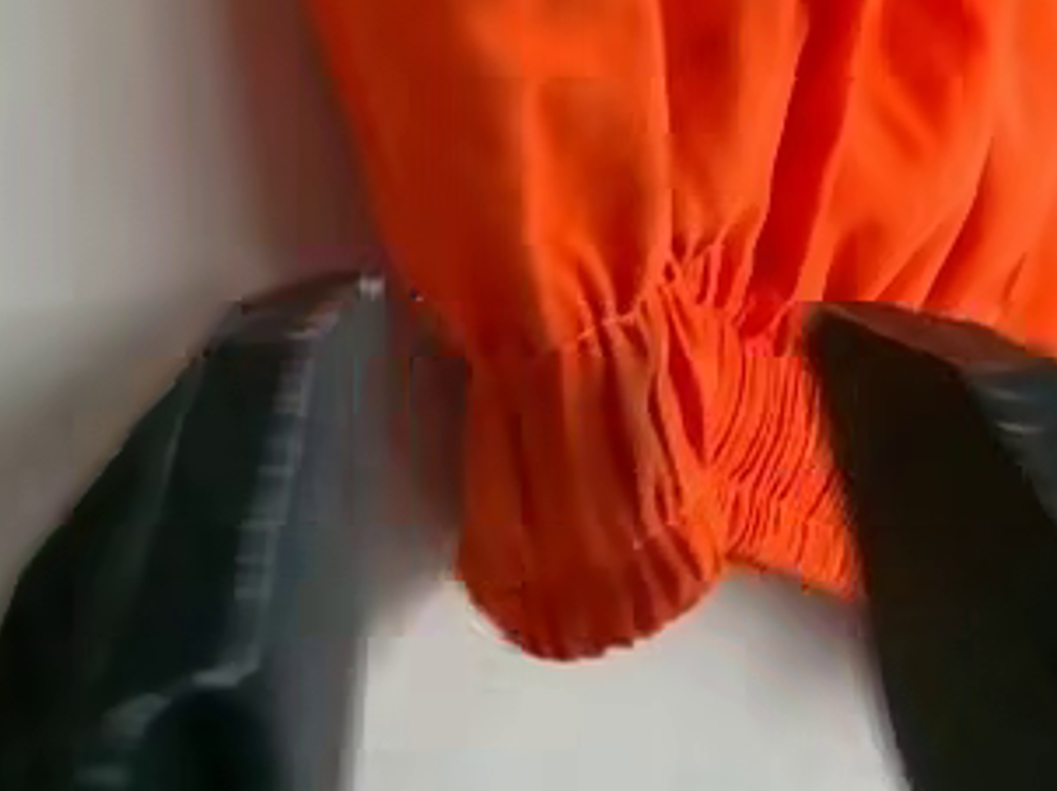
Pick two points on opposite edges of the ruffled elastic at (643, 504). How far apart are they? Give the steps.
Physical span ≈ 2.5 cm
Opposite edges: (599, 325), (672, 617)
Apparent span = √((672 - 599)² + (617 - 325)²) = 301 px
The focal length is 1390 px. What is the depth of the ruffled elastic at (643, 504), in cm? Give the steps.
Depth = focal length · physical span / apparent span = 1390 · 2.5 / 301 = 11.5 cm
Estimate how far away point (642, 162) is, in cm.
11.0
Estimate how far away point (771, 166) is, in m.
0.131
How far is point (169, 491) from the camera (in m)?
0.068
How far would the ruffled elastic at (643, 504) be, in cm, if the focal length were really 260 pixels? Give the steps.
Depth = focal length · physical span / apparent span = 260 · 2.5 / 301 = 2.2 cm
